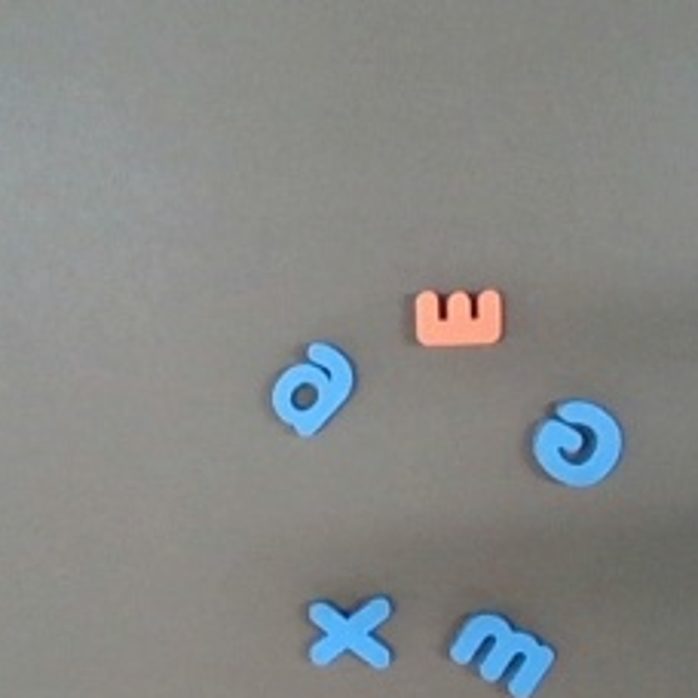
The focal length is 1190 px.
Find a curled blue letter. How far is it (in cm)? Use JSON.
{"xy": [316, 387], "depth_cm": 45.7}
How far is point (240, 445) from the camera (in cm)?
46.7
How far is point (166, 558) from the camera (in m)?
0.475
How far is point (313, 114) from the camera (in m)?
0.443
